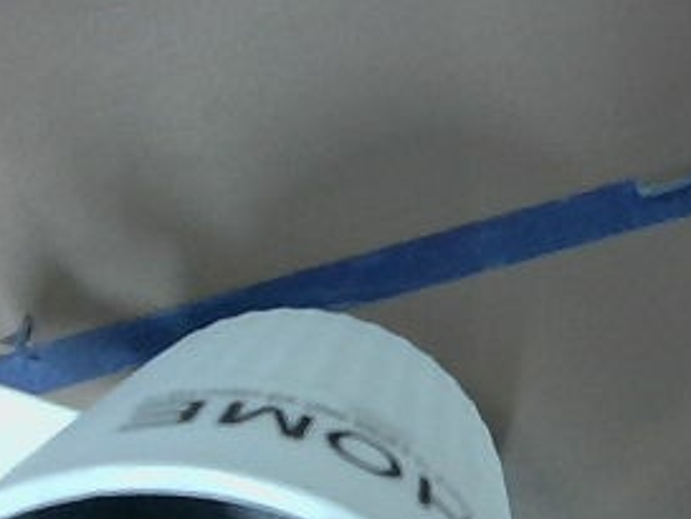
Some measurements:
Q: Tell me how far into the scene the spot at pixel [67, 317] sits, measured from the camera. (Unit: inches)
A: 9.4 inches.
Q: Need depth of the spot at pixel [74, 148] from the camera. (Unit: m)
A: 0.229 metres.
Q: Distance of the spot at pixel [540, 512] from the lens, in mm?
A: 235 millimetres.
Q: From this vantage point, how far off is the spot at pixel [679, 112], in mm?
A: 211 millimetres.
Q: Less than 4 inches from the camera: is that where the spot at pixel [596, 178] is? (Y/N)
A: N.
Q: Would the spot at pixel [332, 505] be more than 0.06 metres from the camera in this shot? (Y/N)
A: Y.
